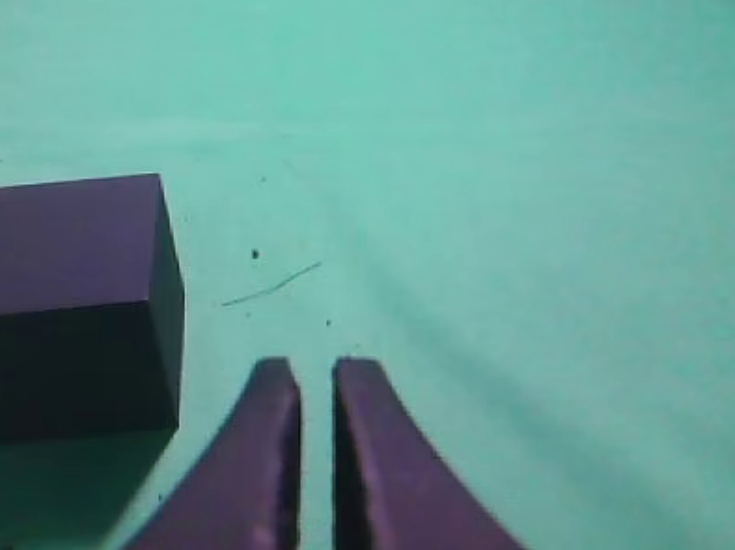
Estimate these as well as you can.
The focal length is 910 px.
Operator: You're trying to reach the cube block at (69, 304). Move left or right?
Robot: left
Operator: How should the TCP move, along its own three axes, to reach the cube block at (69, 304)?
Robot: 60 mm to the left; 61 mm down; 105 mm forward
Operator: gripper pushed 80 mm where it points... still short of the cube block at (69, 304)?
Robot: yes
